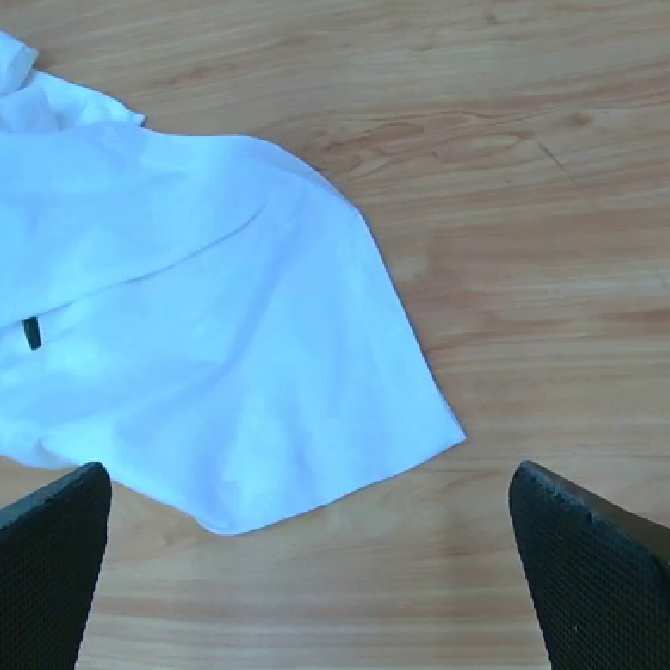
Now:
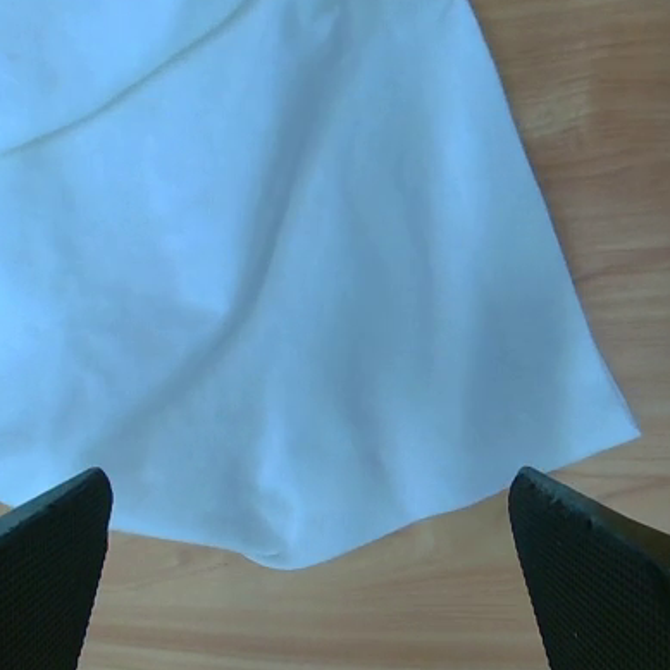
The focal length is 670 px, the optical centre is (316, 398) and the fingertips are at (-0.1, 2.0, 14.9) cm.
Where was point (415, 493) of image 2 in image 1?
[326, 482]
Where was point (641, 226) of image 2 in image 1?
[457, 322]
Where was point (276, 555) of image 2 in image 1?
[224, 527]
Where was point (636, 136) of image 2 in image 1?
[452, 278]
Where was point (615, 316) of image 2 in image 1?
[447, 371]
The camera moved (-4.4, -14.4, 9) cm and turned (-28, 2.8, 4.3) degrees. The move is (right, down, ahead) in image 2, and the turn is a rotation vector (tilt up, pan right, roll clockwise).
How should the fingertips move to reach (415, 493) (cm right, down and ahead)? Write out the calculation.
In image 1: (326, 482)
Lens distortion: small
Corrected for the turn = (326, 482) rotated by (28, -2.8, -4.3) degrees = (286, 143)
Shift in y = 143 - 493 = -350 px
Pixels from centre = 143 - 398 = -255 px
Depth = (focal length * move down - pixels from centre * move ahead) / shift = (670 * (-14.4) - (-255) * 9) / (-350) = (-9648 - (-2295)) / (-350) = -7353 / (-350) = 21.0 cm
Right of the camera = (x - centre x) * depth / focal length = (415 - 316) * 21.0 / 670 = 3.1 cm
Down from the camera = (y - centre y) * depth / focal length = (493 - 398) * 21.0 / 670 = 3.0 cm
From the fingertips = (right, down, depth) - fingertips = (3.1, 3.0, 21.0) - (-0.1, 2.0, 14.9) = (3.2, 1.0, 6.1) cm
Would closing now pinch that exact spot? no
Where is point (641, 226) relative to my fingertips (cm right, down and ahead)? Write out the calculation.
In image 1: (457, 322)
Lens distortion: small
Corrected for the turn = (457, 322) rotated by (28, -2.8, -4.3) degrees = (427, -71)
Shift in y = -71 - 226 = -297 px
Pixels from centre = -71 - 398 = -469 px
Depth = (focal length * move down - pixels from centre * move ahead) / shift = (670 * (-14.4) - (-469) * 9) / (-297) = (-9648 - (-4221)) / (-297) = -5427 / (-297) = 18.3 cm
Right of the camera ~ 9.0 cm
Down from the camera ~ -4.8 cm
From the fingertips = (right, down, depth) - fingertips = (9.0, -4.8, 18.3) - (-0.1, 2.0, 14.9) = (9.1, -6.8, 3.4) cm
Would closing now pinch that exact spot? no
